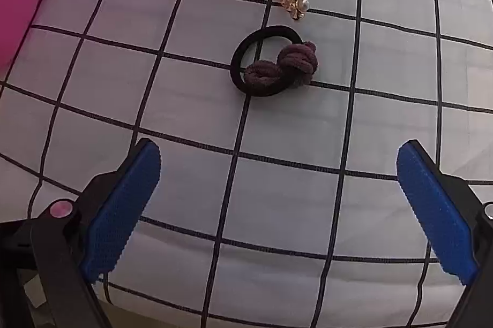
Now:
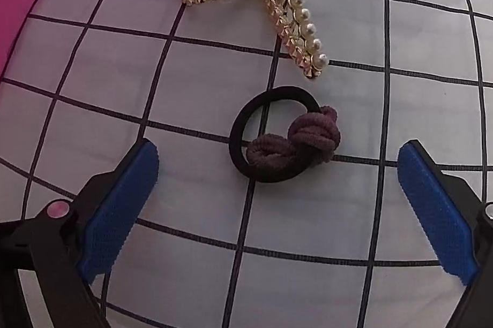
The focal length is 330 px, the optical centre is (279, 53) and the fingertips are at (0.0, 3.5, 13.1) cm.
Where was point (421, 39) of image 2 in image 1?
out of view
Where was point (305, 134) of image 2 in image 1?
[290, 58]
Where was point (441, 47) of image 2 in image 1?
[406, 5]
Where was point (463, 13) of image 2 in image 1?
out of view
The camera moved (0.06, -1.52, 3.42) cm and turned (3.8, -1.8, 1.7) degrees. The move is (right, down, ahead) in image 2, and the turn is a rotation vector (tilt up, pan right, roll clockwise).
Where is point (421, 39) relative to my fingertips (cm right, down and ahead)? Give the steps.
Match in image 1: out of view, so can't triangulate
Estimated depth ≈ 14.1 cm
Right of the camera ≈ 6.5 cm
Down from the camera ≈ -0.6 cm
From the fingertips = (right, down, depth) - fingertips = (6.5, -0.6, 14.1) - (0.0, 3.5, 13.1) = (6.5, -4.1, 1.0) cm
If I closed now, would that point be between the fingertips? no
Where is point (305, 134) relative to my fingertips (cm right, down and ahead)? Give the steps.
Match in image 1: (290, 58)
Lens distortion: small
Without the rotation = (290, 58) rotated by (-3.8, 1.8, -1.7) degrees = (301, 79)
Shift in y = 79 - 134 = -55 px
Pixels from centre = 79 - 53 = 26 px
Depth = (focal length · move down - pixels from centre · move ahead) / shift = (330 · (-1.52) - 26 · 3.42) / (-55) = (-501.6 - 88.92) / (-55) = -590.52 / (-55) = 10.7 cm
Right of the camera = (x - centre x) · depth / focal length = (305 - 279) · 10.7 / 330 = 0.8 cm
Down from the camera = (y - centre y) · depth / focal length = (134 - 53) · 10.7 / 330 = 2.6 cm
From the fingertips = (right, down, depth) - fingertips = (0.8, 2.6, 10.7) - (0.0, 3.5, 13.1) = (0.8, -0.9, -2.4) cm
If I closed now, would that point be between the fingertips? maybe
